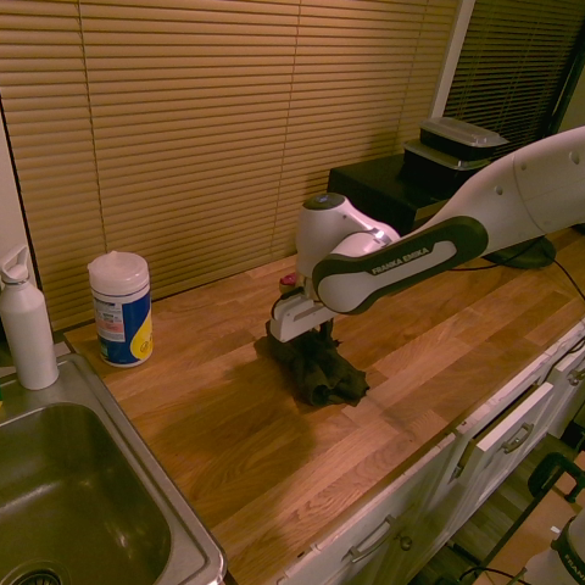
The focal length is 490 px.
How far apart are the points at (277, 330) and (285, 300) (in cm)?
6.4
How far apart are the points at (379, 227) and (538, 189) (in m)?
0.246
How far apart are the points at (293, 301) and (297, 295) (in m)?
0.015
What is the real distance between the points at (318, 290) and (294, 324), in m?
0.166
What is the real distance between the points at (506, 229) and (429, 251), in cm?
9.0
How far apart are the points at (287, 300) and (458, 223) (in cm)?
34.1
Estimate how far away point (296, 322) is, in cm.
87.9
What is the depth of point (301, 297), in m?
0.867
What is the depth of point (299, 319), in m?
0.879
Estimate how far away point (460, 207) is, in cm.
60.1
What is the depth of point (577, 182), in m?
0.527
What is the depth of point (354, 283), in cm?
68.6
